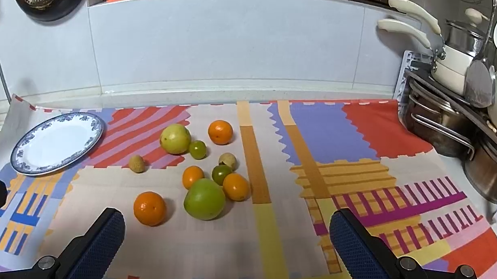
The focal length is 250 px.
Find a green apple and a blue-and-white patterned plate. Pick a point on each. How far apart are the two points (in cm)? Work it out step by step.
Green apple: at (204, 199), depth ~ 27.3 cm
Blue-and-white patterned plate: at (63, 139), depth ~ 43.3 cm
Offset in the image plane ~ 31.9 cm
Depth offset = 43.3 - 27.3 = 16.0 cm
Distance = sqrt(offset in the image plane**2 + depth offset**2) = sqrt(31.9**2 + 16.0**2) = 35.7 cm
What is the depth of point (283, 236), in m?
0.27
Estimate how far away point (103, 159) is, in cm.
39.0
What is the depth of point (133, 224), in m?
0.28
